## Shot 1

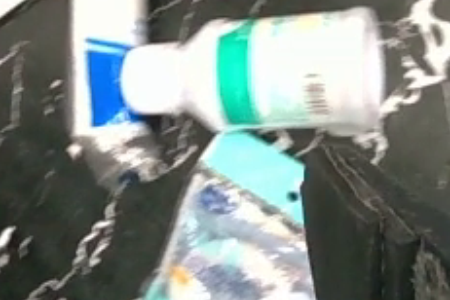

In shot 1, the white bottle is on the right.
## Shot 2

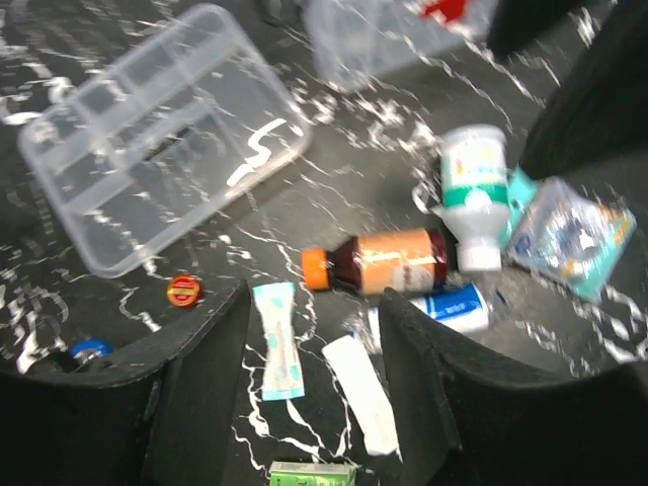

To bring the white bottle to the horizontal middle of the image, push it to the left.
